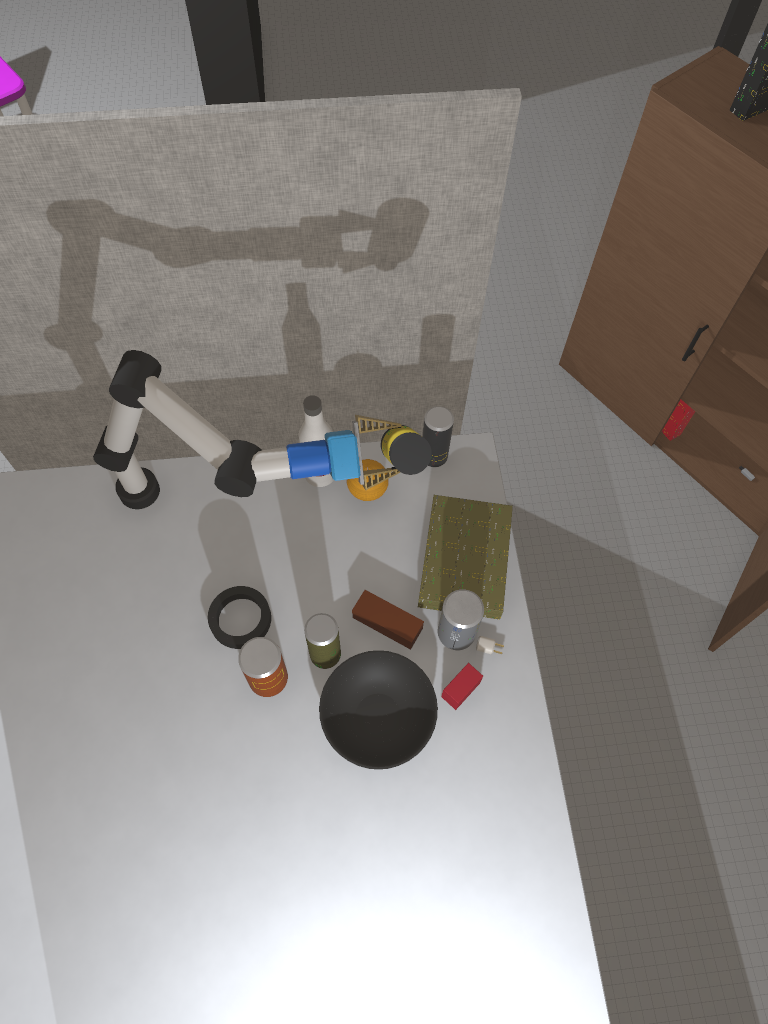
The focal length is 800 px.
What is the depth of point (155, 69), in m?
3.04
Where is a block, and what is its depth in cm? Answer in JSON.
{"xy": [387, 619], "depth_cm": 134.7}
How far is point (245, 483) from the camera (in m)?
1.11
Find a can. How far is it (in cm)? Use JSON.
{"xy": [263, 666], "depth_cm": 122.2}
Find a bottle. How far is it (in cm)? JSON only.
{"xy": [406, 450], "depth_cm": 112.1}
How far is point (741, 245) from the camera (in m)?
1.67
